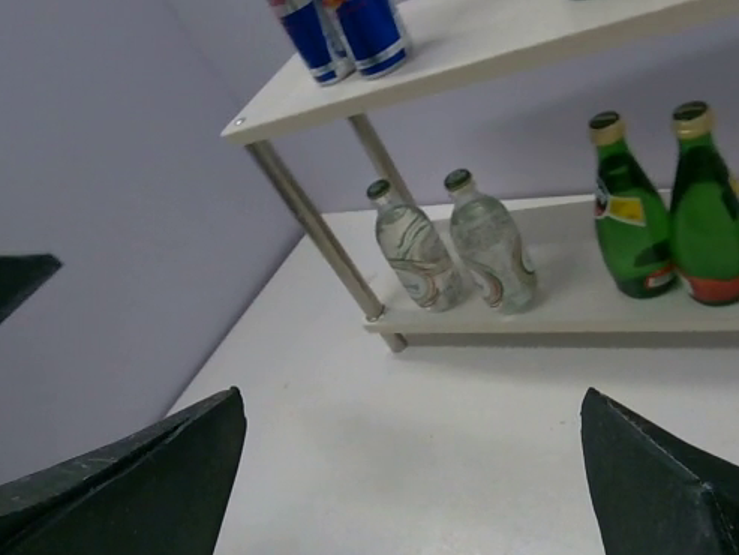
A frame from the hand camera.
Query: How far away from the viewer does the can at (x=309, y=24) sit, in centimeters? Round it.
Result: It's roughly 49 cm from the lens.
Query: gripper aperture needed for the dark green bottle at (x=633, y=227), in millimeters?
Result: About 55 mm, judging by the image.
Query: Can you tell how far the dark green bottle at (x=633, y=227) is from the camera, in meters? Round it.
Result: 0.51 m, roughly.
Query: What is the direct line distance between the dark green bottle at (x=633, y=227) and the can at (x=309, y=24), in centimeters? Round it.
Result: Roughly 32 cm.
